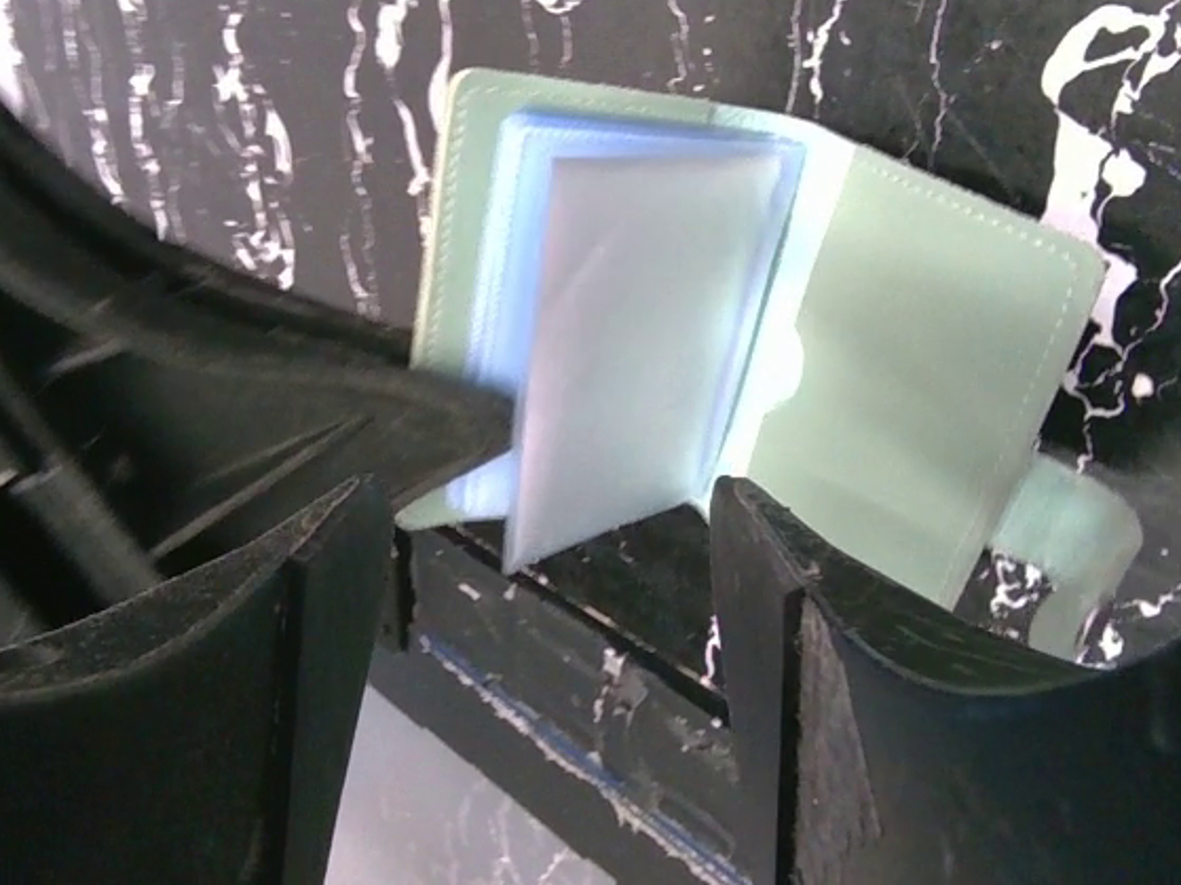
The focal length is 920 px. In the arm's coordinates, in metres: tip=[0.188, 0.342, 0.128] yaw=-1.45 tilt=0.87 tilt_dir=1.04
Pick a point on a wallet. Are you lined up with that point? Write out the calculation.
Wallet: pixel (757, 309)
Where the gripper would land if lowered straight down: (804, 364)
Gap right in the picture ≈ -0.014 m
Gap up in the picture ≈ 0.009 m
Picture right, in the arm's axes = (cos(yaw), sin(yaw)) = (cos(-1.45), sin(-1.45)) = (0.121, -0.993)
Picture up, in the arm's axes = (-sin(yaw), cos(yaw)) = (0.993, 0.121)
Move = gap right * picture right + gap up * picture up = -0.014 * (0.121, -0.993) + 0.009 * (0.993, 0.121) = (0.007, 0.015) m
New position = tip + move = (0.188, 0.342) + (0.007, 0.015) = (0.195, 0.357) m
Length of the move = sqrt(0.007^2 + 0.015^2) = 0.017 m
Lined up (within 0.02 m)? 0.017 < 0.02, so yes
